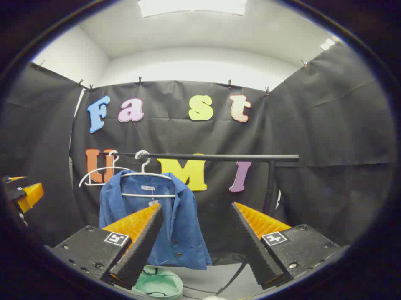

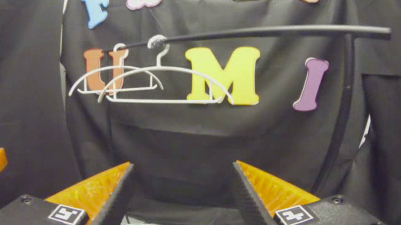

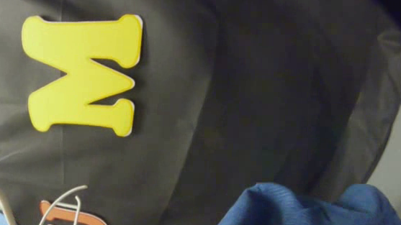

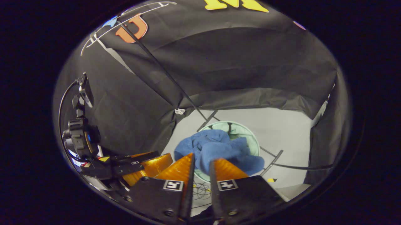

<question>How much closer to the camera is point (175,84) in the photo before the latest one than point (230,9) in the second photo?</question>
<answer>283 mm.</answer>
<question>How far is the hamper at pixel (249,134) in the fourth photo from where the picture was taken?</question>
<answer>407 mm.</answer>
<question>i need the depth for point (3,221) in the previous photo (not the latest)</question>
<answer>550 mm.</answer>
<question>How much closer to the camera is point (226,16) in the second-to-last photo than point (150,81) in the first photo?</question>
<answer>449 mm.</answer>
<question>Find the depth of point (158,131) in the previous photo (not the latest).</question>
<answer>572 mm.</answer>
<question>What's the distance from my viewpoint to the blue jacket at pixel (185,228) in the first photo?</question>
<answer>407 mm.</answer>
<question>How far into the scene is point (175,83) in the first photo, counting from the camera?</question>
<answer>997 mm.</answer>
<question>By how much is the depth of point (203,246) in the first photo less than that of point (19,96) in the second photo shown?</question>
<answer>452 mm.</answer>
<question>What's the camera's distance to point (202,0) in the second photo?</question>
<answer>824 mm.</answer>
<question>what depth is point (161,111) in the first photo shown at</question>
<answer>952 mm.</answer>
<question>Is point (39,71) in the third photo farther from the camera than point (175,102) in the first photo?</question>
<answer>No.</answer>
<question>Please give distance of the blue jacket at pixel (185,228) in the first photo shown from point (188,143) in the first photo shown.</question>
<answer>673 mm.</answer>
